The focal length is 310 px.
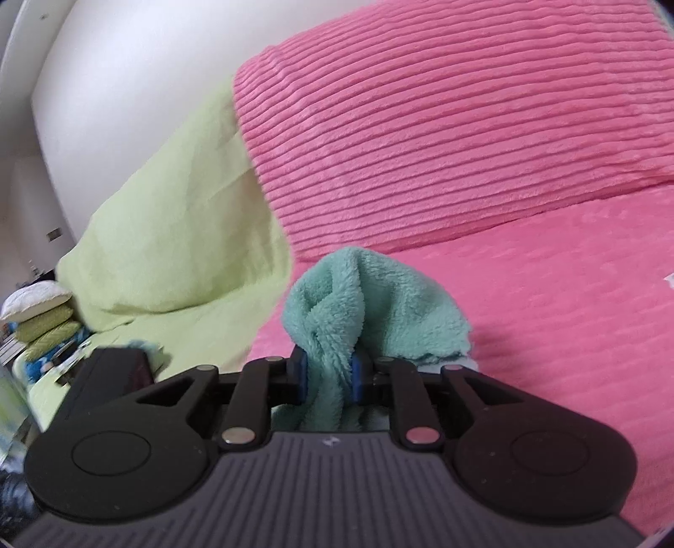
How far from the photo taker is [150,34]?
48.8 centimetres

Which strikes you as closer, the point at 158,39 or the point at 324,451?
the point at 324,451

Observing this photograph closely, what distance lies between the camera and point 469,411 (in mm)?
65

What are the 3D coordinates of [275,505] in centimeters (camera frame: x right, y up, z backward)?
(-1.0, -3.7, -4.2)

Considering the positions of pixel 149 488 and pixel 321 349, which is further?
pixel 321 349

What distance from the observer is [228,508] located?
0.129ft

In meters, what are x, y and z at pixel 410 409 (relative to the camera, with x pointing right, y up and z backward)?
(0.018, -0.031, -0.068)

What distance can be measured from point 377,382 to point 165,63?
2.521ft

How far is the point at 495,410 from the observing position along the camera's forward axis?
0.062m

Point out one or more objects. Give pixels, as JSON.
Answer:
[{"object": "cloth", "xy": [366, 304]}, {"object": "light green blanket", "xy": [177, 235]}]

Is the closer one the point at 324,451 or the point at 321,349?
the point at 324,451

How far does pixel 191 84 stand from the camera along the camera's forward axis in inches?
20.44

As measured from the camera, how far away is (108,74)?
51.7 cm

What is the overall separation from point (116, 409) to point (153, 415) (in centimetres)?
1.1

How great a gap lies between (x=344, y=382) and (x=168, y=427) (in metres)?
0.074

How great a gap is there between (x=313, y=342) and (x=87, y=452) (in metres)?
0.092

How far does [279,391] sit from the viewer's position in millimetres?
96

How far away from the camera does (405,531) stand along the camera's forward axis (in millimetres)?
36
